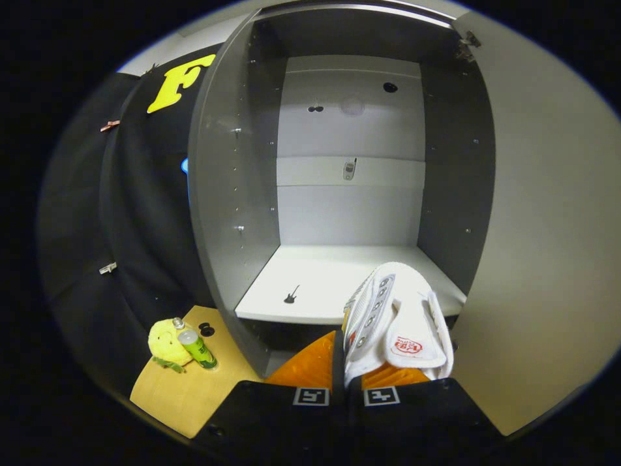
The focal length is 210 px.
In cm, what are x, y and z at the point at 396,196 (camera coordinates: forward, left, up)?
(46.1, -19.8, 9.9)

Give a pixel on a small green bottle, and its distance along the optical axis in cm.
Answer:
(197, 346), 37.8 cm

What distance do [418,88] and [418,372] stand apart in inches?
23.84

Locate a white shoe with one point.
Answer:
(397, 324)

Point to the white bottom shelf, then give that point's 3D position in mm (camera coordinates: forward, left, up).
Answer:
(318, 285), at (331, -10, -96)

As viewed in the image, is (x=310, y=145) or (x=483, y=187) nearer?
(x=483, y=187)

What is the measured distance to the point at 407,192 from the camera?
17.85 inches

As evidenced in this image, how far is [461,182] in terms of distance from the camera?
27.9 centimetres

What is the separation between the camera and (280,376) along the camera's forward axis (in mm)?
82

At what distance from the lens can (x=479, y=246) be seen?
0.772ft

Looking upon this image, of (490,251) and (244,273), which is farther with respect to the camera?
(244,273)

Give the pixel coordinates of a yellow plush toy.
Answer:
(165, 343)

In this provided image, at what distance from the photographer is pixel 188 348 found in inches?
14.45

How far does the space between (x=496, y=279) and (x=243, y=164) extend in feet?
1.28

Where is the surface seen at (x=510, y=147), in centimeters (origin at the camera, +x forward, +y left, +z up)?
(13.5, -20.7, 11.3)

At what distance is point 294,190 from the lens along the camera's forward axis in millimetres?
488

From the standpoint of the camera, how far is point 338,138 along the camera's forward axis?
438mm

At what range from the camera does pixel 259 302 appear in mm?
284

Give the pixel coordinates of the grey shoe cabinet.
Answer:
[233,180]

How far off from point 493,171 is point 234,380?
0.70 metres

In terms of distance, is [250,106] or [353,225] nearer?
[250,106]
